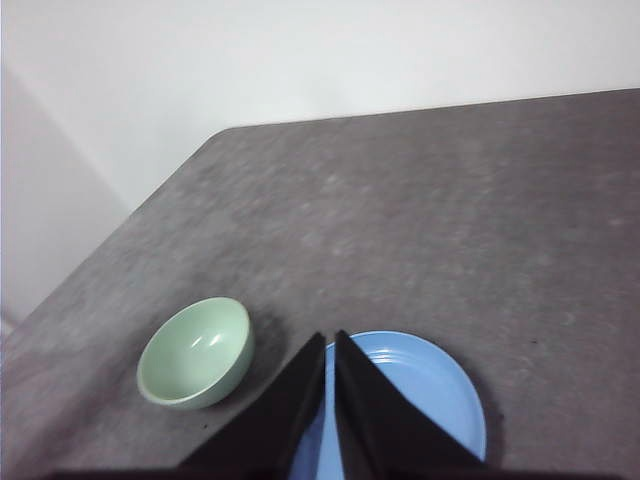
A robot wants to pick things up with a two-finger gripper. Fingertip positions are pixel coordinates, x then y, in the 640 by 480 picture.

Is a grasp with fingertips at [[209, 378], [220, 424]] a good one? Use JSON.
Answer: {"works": true}

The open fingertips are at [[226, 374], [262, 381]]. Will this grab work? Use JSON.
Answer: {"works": true}

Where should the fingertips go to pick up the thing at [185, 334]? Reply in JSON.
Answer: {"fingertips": [[223, 347], [258, 313]]}

